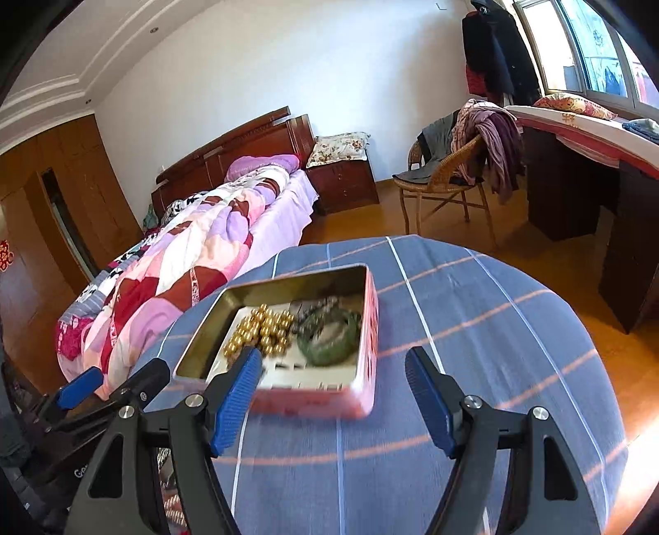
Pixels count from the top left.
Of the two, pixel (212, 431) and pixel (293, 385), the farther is pixel (293, 385).
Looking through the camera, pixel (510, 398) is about 13.7 cm away.
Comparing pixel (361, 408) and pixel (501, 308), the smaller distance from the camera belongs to pixel (361, 408).
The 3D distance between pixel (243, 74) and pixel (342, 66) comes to 94.4 cm.
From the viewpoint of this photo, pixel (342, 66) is 161.6 cm away.
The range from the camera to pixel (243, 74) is 168.1 cm.
